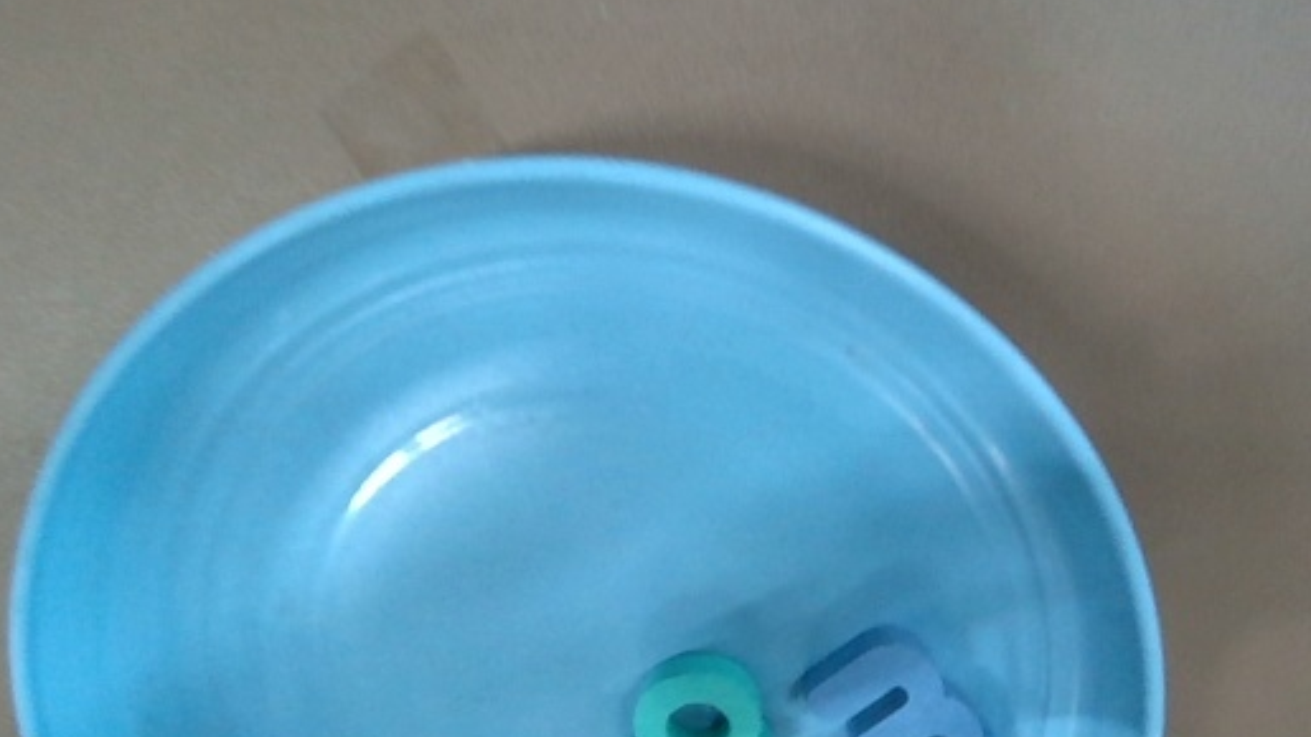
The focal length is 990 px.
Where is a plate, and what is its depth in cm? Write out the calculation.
Pixel: (443, 473)
Opposite edges: (11, 607), (1154, 607)
Span in pixels = 1154 − 11 = 1143 px
True span ≈ 18.7 cm
Distance from the camera = focal length × true span ÷ span in pixels = 990 × 18.7 ÷ 1143 = 16.2 cm
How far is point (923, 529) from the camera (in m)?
0.174
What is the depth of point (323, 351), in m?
0.163
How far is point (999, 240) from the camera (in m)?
0.165
